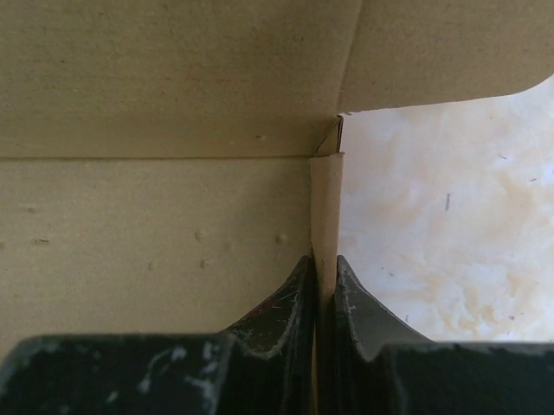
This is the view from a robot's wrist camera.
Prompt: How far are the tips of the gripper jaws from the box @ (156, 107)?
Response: 82 mm

